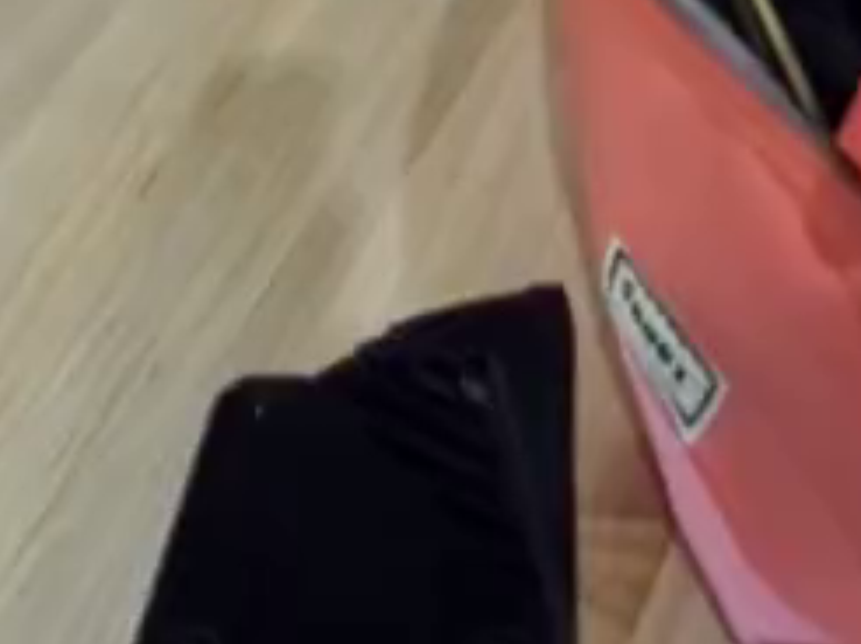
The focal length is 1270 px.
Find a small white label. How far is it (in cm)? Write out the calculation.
Location: (684, 376)
Opposite edges: (606, 260), (709, 419)
Span in pixels = sqrt((709 - 606)**2 + (419 - 260)**2) = 189 px
Actual span ~ 3.6 cm
Distance = focal length * actual span / span in pixels = 1270 * 3.6 / 189 = 24.2 cm
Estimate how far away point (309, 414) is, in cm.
15.8
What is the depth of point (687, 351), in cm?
22.8
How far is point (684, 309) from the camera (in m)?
0.23
